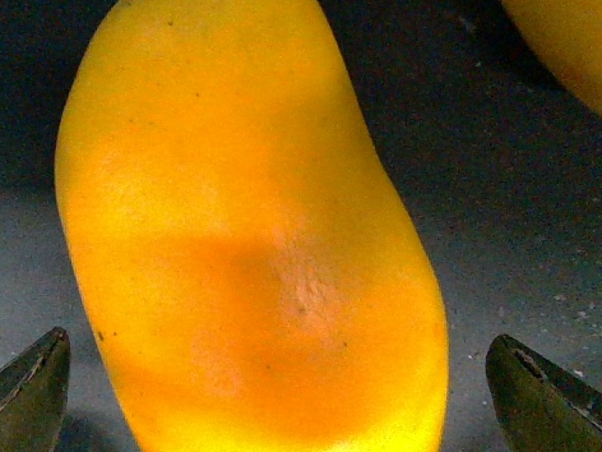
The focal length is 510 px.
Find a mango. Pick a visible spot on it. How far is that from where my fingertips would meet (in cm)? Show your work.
Where the fingertips would meet: at (276, 350), depth: about 10.0 cm
Mango: at (248, 243), depth: about 7.5 cm
Forward = object depth - fingertip depth = 7.5 - 10.0 = -2.5 cm
Right of the fingertips: about -0.6 cm
Down from the fingertips: about -2.1 cm
Total distance = sqrt(forward^2 + right^2 + down^2) = sqrt((-2.5)^2 + (-0.6)^2 + (-2.1)^2) = 3.3 cm
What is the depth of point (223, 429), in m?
0.076
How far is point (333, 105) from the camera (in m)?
0.083
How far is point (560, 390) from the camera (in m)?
0.081
